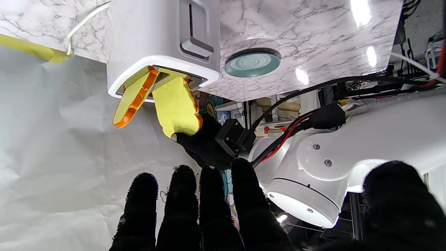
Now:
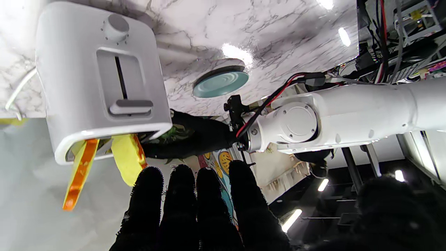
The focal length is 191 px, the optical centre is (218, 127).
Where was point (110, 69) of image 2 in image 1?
[184, 12]
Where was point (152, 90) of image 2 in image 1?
[213, 40]
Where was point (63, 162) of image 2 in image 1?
[113, 94]
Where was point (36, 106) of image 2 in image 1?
[86, 44]
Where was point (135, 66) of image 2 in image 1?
[202, 17]
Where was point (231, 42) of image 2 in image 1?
[276, 23]
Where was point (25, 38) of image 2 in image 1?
out of view
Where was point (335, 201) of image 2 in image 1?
hidden
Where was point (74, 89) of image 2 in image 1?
[157, 20]
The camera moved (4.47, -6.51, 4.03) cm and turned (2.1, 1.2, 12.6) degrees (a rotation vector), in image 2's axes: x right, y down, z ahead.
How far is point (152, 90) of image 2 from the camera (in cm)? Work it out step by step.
Match in image 1: (213, 40)
Lens distortion: small
With the camera's turn undone = (213, 40) rotated by (-2.1, -1.2, -12.6) degrees = (191, 52)
Parallax in x = 191 − 152 = 39 px
Pixels from centre = 191 − 218 = -27 px
Depth = (focal length × move right − pixels from centre × move ahead) / parallax = (191 × 4.47 − (-27) × 4.03) / 39 = (853.77 − (-108.81)) / 39 = 962.58 / 39 = 24.7 cm
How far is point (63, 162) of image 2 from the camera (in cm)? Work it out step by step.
Match in image 1: (113, 94)
Lens distortion: small
With the camera's turn undone = (113, 94) rotated by (-2.1, -1.2, -12.6) degrees = (104, 125)
Parallax in x = 104 − 63 = 41 px
Pixels from centre = 104 − 218 = -114 px
Depth = (focal length × move right − pixels from centre × move ahead) / parallax = (191 × 4.47 − (-114) × 4.03) / 41 = (853.77 − (-459.42)) / 41 = 1313.19 / 41 = 32.0 cm
